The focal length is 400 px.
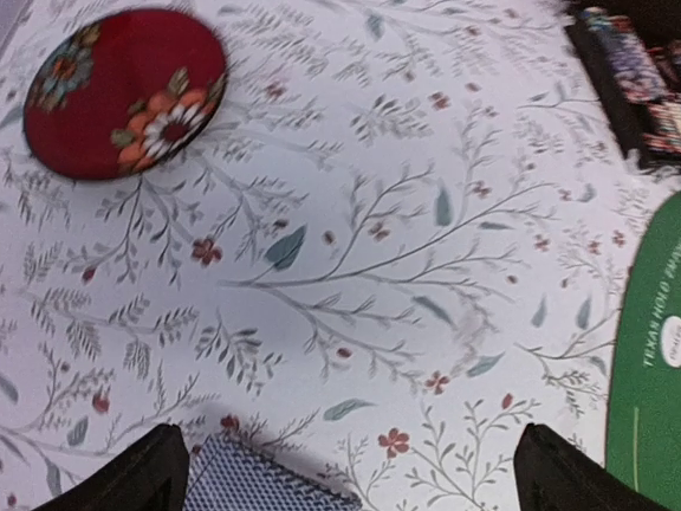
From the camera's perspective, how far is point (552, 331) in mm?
261

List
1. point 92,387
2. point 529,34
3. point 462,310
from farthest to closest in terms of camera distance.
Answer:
1. point 529,34
2. point 462,310
3. point 92,387

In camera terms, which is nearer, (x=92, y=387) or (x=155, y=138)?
(x=92, y=387)

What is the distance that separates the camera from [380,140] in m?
0.277

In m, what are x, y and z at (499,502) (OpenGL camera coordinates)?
(0.107, -0.168, -0.225)

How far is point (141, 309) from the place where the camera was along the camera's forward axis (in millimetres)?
223

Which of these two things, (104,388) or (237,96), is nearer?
(104,388)

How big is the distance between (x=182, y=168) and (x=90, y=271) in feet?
0.297

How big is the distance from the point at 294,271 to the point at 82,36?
0.849ft

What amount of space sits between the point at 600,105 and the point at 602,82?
25mm

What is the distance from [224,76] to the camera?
251mm

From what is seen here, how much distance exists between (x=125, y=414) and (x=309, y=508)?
0.119m

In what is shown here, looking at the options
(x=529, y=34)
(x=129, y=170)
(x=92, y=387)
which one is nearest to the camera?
(x=92, y=387)

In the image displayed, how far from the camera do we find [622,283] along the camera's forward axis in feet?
0.930

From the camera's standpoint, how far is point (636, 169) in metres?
0.314

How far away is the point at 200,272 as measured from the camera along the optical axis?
234 millimetres

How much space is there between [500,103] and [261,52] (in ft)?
0.660

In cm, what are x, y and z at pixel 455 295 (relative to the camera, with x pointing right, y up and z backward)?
(7.6, -2.6, -25.7)

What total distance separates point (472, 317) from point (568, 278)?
3.64 inches

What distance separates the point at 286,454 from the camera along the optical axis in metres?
0.215

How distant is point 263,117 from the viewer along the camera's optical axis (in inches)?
10.52

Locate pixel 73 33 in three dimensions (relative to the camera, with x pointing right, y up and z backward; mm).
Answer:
(-217, 177, -243)

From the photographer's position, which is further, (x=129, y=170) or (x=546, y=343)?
(x=546, y=343)
